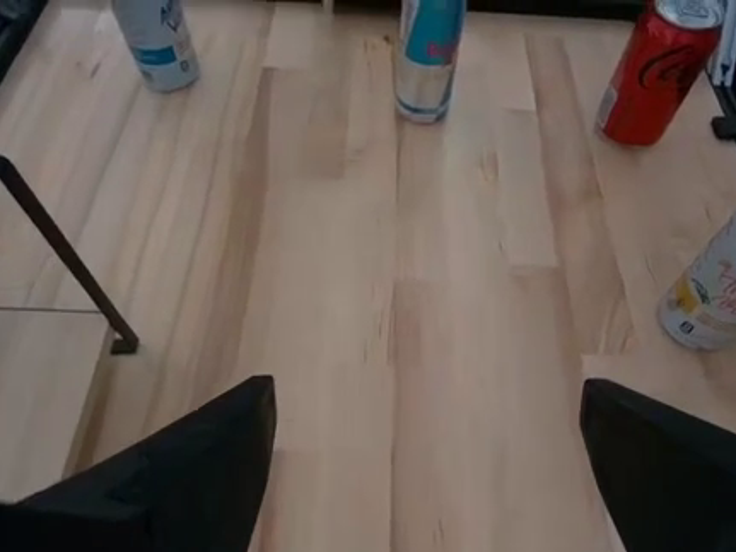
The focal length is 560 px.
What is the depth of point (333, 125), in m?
0.526
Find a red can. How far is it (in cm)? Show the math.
Location: (675, 33)
Endpoints: (625, 50), (692, 83)
Size in pixels = sqrt((692 - 625)^2 + (83 - 50)^2) = 75 px
Real size ≈ 6.4 cm
Depth = focal length * real size / size in pixels = 560 * 6.4 / 75 = 47.8 cm
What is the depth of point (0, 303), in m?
0.411
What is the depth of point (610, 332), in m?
0.426
